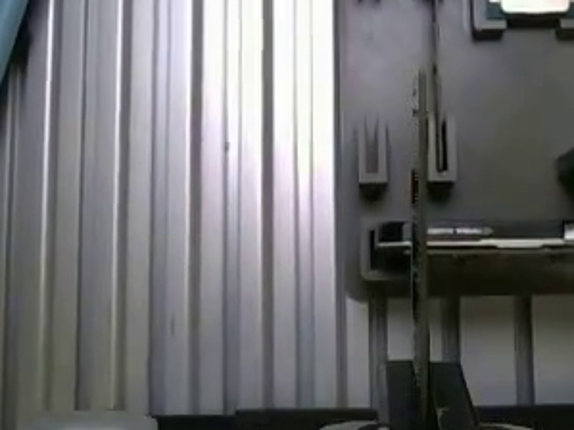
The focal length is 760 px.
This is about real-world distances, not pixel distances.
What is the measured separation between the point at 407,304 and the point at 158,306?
0.445 ft

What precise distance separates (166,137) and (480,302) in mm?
197

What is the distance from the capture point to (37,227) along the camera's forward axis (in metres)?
0.433

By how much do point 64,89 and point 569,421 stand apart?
33.0 centimetres

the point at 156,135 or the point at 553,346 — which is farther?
the point at 156,135

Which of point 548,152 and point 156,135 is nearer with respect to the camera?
point 548,152

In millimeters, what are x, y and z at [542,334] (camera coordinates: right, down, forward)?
(139, 65, 399)

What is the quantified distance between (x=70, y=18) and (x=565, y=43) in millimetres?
281

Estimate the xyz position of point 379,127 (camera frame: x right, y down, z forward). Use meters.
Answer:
(0.050, -0.047, 0.407)

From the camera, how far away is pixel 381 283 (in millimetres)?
401

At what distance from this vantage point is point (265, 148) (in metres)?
0.424

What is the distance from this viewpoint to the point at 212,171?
0.426 meters

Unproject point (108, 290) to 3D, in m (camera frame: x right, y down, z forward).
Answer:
(-0.097, 0.042, 0.424)

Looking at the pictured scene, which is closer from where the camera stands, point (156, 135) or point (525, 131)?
point (525, 131)

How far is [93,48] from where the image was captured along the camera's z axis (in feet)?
1.455

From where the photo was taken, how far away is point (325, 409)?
1.302 ft

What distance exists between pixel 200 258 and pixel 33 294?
94mm

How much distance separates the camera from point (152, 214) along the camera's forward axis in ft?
1.401

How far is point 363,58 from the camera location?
1.373 ft

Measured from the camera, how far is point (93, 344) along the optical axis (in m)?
0.421

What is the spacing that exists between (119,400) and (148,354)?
0.029 m
